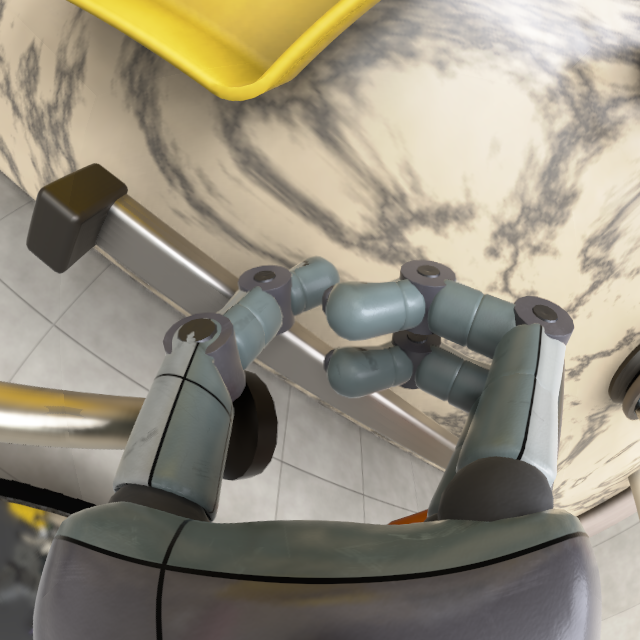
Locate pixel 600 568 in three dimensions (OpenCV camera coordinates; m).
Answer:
(1.483, 1.314, 0.934)

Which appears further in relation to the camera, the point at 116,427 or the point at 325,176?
the point at 325,176

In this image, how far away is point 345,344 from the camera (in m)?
0.224

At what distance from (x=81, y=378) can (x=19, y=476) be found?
342mm

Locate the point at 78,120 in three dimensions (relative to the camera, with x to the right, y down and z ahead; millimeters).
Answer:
(-138, -114, 130)

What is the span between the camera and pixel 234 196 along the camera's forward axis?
0.536 ft

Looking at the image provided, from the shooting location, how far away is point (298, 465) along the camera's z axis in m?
1.169

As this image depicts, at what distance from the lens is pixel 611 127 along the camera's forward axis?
4.65 inches

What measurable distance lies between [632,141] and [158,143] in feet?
0.929

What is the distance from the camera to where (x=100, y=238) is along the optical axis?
11.8 centimetres

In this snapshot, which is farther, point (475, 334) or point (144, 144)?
point (144, 144)

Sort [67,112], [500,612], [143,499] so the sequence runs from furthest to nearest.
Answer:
1. [67,112]
2. [143,499]
3. [500,612]

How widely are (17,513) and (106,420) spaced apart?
645mm

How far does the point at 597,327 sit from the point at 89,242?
0.343m

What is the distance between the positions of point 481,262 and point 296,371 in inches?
4.97

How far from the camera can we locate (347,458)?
138.8cm

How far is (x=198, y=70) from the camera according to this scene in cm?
6.8

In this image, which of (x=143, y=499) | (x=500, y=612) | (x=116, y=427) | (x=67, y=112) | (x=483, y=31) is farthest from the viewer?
(x=67, y=112)

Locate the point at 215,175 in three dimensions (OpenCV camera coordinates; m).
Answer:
(-0.055, -0.075, 0.156)

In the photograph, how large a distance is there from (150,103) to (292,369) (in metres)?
0.158

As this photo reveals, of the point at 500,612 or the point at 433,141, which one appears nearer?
the point at 500,612

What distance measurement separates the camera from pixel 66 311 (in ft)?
2.700

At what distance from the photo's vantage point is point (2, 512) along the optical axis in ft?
1.049
